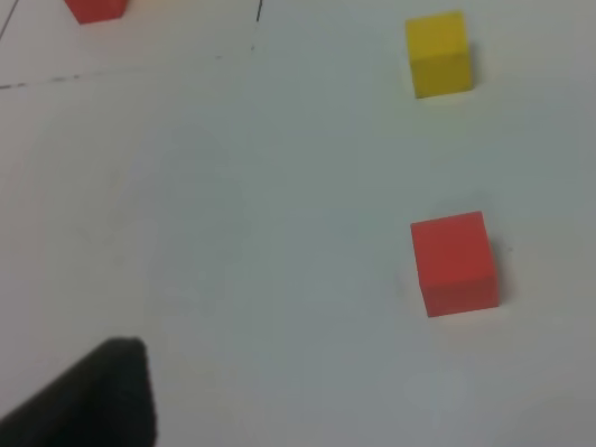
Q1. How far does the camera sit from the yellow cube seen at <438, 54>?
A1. 455 mm

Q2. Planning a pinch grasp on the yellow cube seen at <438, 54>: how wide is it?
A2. 39 mm

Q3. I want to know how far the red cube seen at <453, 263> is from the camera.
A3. 365 mm

